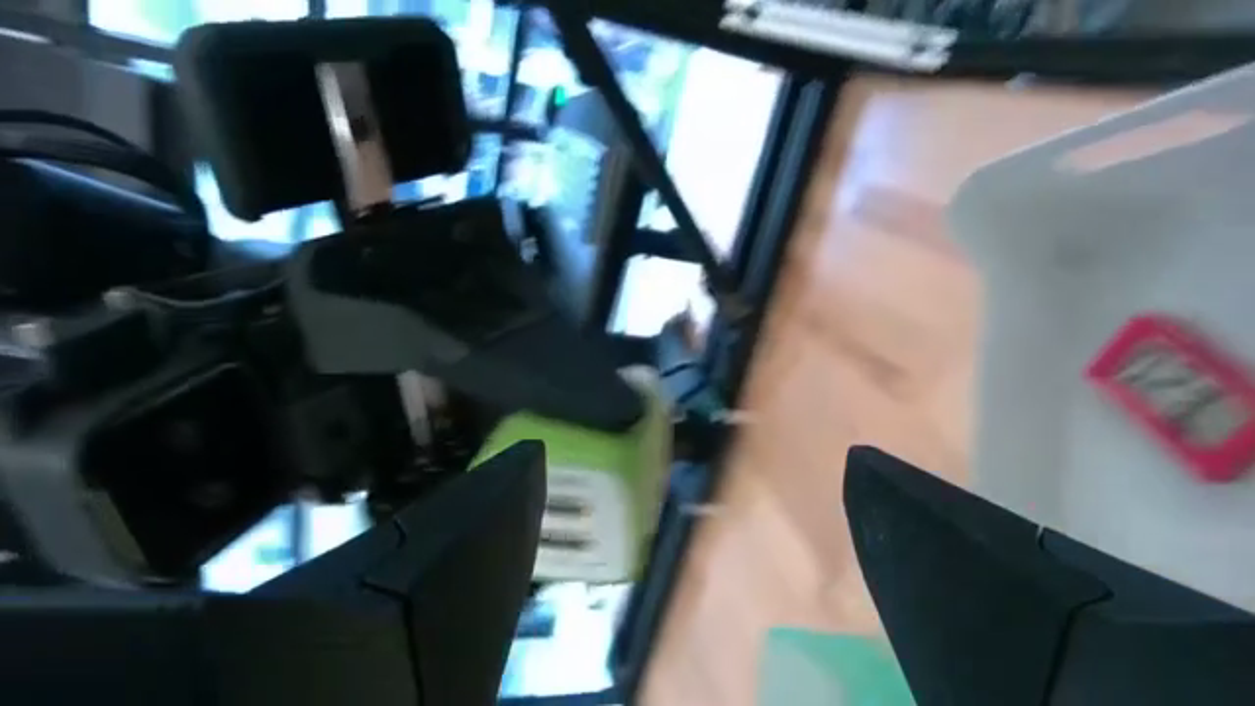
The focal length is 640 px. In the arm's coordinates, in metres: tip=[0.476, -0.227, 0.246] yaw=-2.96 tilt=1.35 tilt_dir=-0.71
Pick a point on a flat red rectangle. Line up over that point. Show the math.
Flat red rectangle: at (1173, 389)
Spot straight below the gripper: right of the image
Error right in the image ≈ -0.042 m
Error up in the image ≈ 0.074 m
Image right, in the arm's axes = (cos(yaw), sin(yaw)) = (cos(-2.96), sin(-2.96)) = (-0.984, -0.181)
Image up, in the arm's axes = (-sin(yaw), cos(yaw)) = (0.181, -0.984)
Move = error right × image right + error up × image up = -0.042 × (-0.984, -0.181) + 0.074 × (0.181, -0.984) = (0.055, -0.065) m
New position = tip + move = (0.476, -0.227) + (0.055, -0.065) = (0.531, -0.292) m
Distance to move = √(0.055² + (-0.065)²) = 0.085 m
Lined up before the move (within 0.02 m)? 0.085 ≥ 0.02, so no
